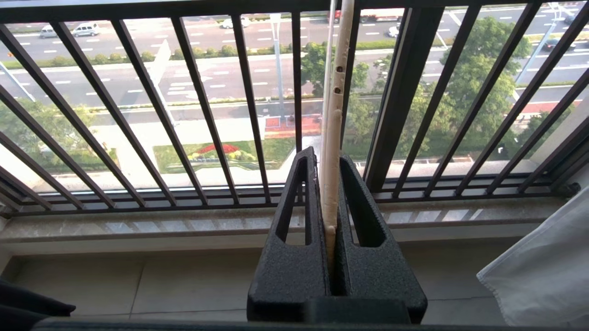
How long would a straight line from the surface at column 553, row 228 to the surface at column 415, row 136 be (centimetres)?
Around 43.6 centimetres.

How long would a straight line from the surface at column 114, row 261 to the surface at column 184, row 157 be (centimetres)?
Around 81.0 centimetres.

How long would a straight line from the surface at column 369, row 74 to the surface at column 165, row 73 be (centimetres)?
Around 54.1 centimetres.

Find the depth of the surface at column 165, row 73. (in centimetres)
78.3 centimetres or so.

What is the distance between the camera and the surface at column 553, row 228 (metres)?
The camera is 0.723 metres from the surface at column 553, row 228.

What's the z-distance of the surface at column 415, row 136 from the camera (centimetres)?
It's 99.9 centimetres away.

